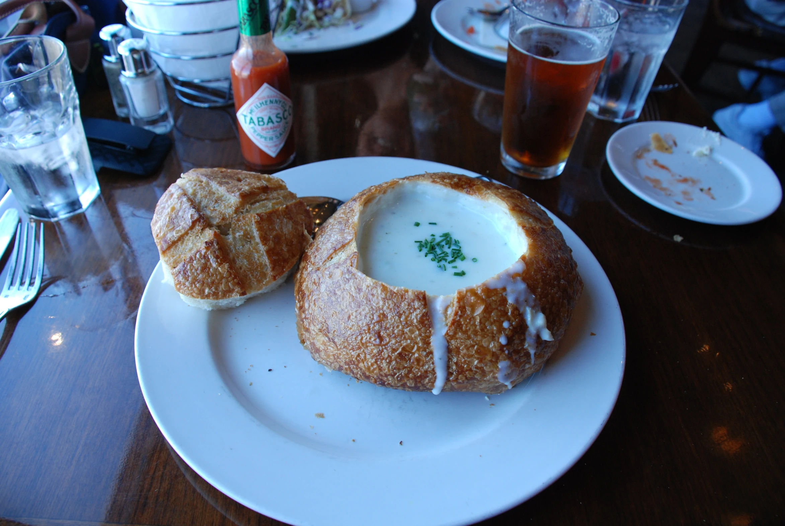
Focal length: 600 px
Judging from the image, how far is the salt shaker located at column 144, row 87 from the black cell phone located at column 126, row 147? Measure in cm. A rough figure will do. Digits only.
6

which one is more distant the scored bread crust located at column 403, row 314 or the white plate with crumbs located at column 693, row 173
white plate with crumbs

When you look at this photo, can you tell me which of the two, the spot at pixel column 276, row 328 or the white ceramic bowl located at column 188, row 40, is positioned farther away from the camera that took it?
white ceramic bowl located at column 188, row 40

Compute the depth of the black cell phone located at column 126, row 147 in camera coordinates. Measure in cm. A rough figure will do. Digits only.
51

